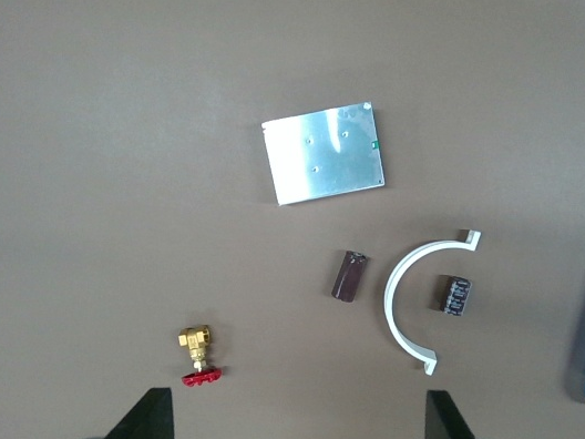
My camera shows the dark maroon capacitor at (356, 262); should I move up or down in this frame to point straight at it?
Up.
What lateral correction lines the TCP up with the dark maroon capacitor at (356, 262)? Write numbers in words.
Five centimetres to the right.
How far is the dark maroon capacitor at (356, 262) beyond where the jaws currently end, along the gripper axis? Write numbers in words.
Thirty-nine centimetres.
